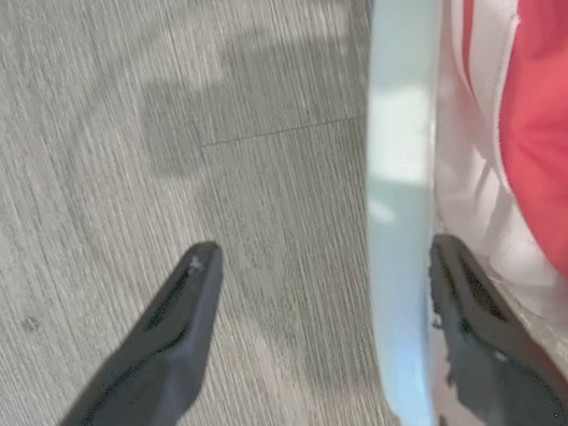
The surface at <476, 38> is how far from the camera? Roughly 16.4 centimetres
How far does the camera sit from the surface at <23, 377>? Roughly 32.9 centimetres
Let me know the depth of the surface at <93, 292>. Roughly 30.1 centimetres
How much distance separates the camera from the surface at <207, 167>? Roughly 26.6 centimetres
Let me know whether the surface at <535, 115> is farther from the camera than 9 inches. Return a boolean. False
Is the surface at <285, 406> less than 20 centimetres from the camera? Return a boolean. False
